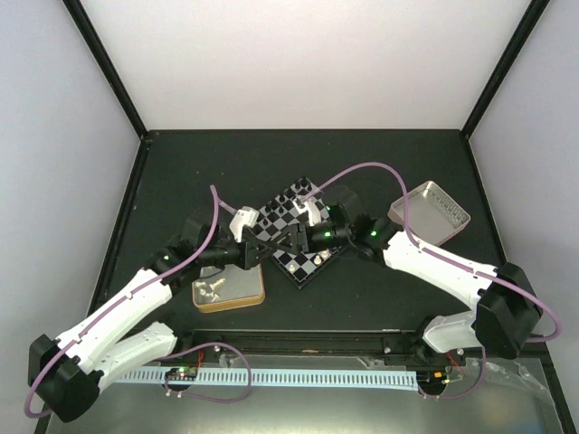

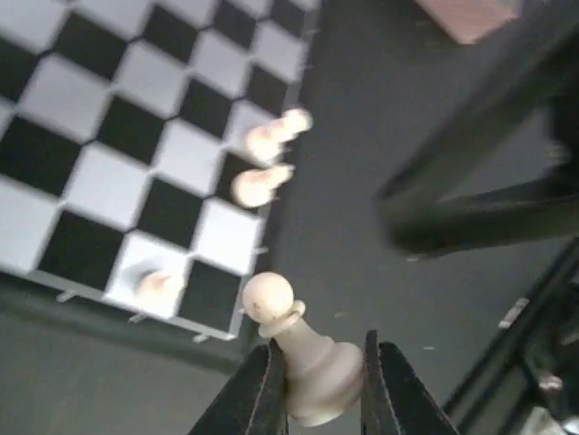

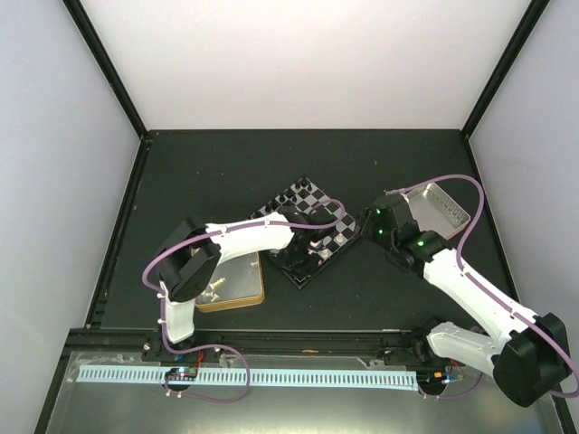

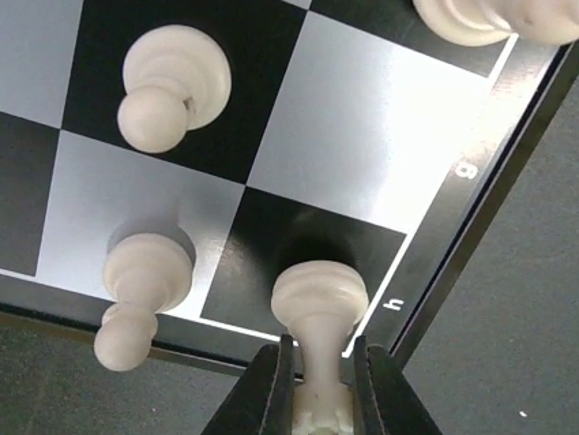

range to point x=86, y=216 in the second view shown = 24.0 centimetres
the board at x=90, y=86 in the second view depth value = 25.4 centimetres
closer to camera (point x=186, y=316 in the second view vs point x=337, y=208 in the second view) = point x=186, y=316 in the second view
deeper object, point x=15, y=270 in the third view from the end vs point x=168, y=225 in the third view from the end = point x=168, y=225 in the third view from the end
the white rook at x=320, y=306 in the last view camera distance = 9.6 centimetres
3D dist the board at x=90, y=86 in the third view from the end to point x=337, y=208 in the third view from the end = 16.5 centimetres
